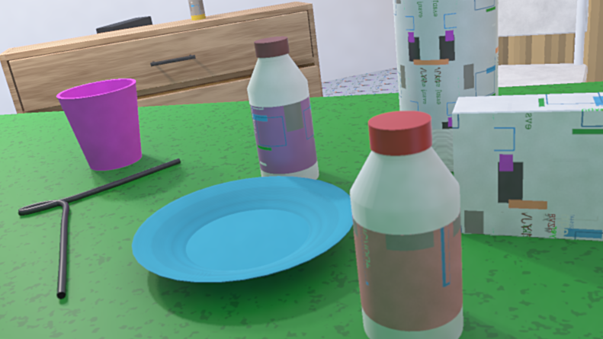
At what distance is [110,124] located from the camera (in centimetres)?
60.5

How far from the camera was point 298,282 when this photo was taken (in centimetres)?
36.6

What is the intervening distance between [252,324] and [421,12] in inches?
11.27

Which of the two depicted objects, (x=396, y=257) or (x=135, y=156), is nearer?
(x=396, y=257)

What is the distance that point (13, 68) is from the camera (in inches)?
57.84

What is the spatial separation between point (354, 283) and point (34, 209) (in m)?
0.340

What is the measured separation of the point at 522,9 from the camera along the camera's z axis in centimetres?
197.9

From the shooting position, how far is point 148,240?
1.362ft

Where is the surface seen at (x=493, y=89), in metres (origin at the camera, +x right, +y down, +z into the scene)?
(0.167, -0.070, 0.491)

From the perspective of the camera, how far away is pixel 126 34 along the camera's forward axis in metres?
1.540

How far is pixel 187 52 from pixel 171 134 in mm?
921

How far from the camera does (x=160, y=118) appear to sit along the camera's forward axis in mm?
818

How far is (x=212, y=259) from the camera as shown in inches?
15.75

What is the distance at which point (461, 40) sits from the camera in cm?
46.0

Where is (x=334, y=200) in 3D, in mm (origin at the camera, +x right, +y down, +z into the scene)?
(26, 25, 440)

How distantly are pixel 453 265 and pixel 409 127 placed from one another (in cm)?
7.5

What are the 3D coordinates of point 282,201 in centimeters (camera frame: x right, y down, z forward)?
(-1.6, 2.7, 46.9)

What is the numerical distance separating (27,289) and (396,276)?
0.277 m

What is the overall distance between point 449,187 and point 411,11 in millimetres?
245
